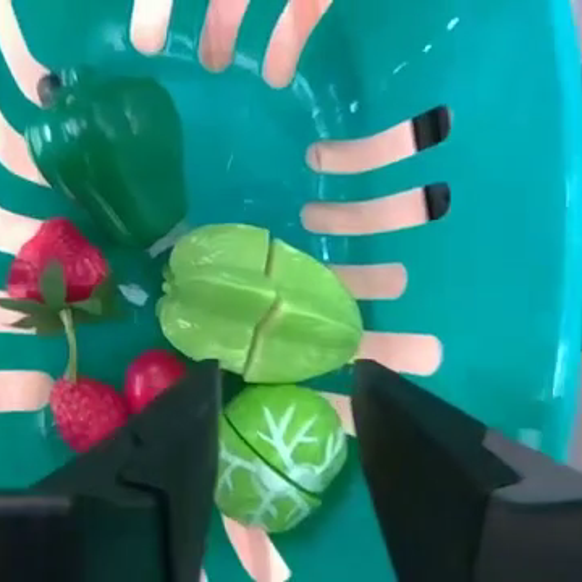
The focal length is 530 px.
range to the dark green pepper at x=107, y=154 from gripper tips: 0.095 meters
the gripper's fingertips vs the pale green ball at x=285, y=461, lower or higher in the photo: higher
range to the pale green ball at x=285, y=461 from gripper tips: 0.071 meters
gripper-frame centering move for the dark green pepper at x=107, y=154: 0.053 meters to the left, 0.041 meters up
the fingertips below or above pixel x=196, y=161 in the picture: below
